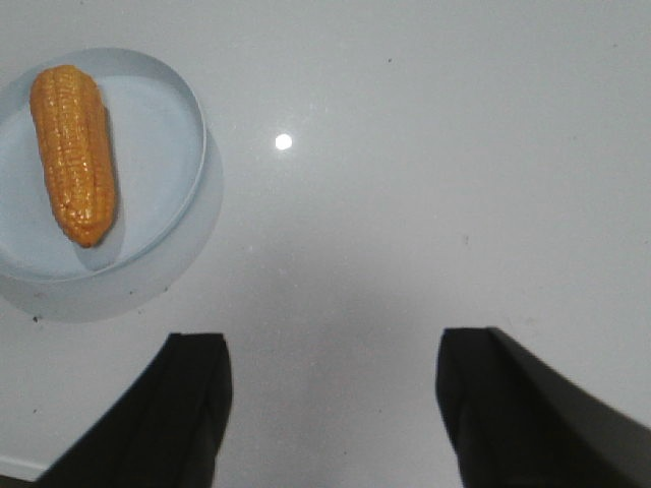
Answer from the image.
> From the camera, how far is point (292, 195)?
~0.351 meters
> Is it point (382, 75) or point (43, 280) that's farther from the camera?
Point (382, 75)
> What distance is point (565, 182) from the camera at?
~0.338 meters
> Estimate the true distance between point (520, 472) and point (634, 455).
~0.015 meters
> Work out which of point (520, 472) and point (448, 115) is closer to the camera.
Point (520, 472)
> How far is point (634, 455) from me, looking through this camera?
~0.069 meters
